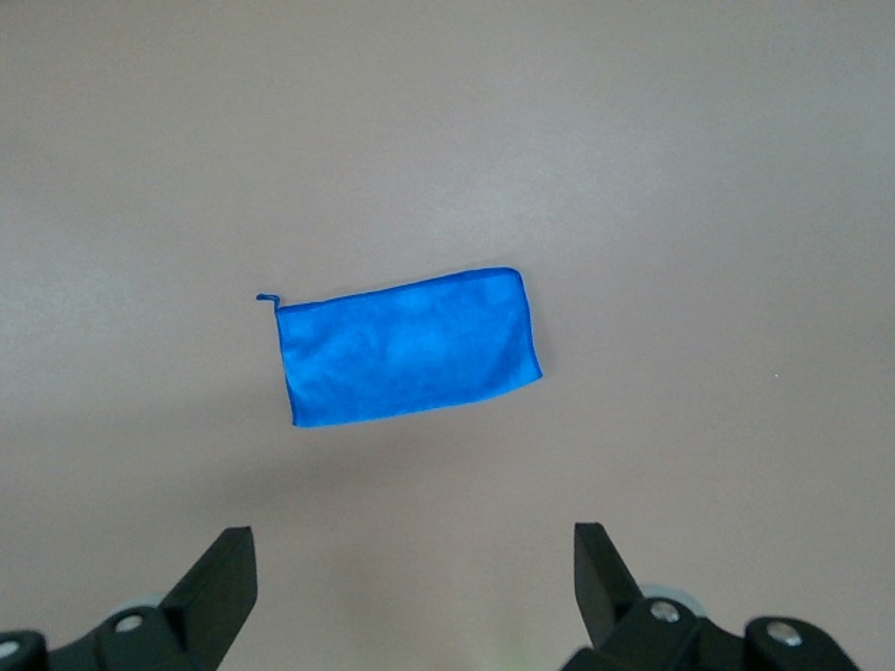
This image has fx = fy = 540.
Query: How long is the cloth, as best you can tell in inches? No need to be exact. Just the number.
Result: 12
Query: With the gripper opened to 3 in, will the cloth fit between the fingers?
Result: no
